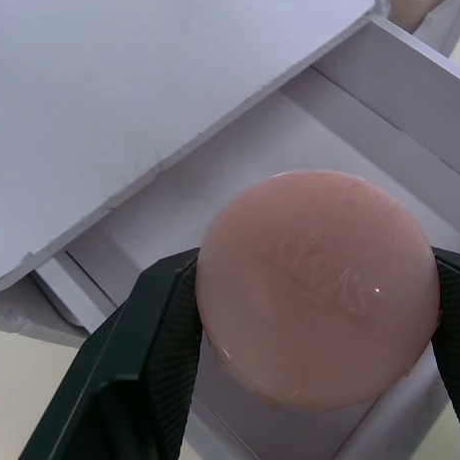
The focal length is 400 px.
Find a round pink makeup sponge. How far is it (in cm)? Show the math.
Pixel: (318, 282)
Endpoints: (196, 290), (438, 290)
Size in pixels = 438 - 196 = 242 px
Physical size ≈ 4.9 cm
Distance = focal length * physical size / size in pixels = 400 * 4.9 / 242 = 8.1 cm
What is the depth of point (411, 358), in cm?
7.6
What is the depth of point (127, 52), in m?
0.12
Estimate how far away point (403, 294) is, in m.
0.08
